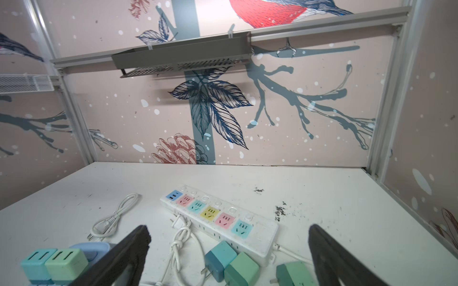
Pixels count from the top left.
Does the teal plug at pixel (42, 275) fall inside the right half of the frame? No
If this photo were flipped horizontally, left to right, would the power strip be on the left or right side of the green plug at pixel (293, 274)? Right
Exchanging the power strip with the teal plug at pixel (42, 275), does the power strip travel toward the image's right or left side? Left
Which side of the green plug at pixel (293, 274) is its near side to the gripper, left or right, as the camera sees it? Left
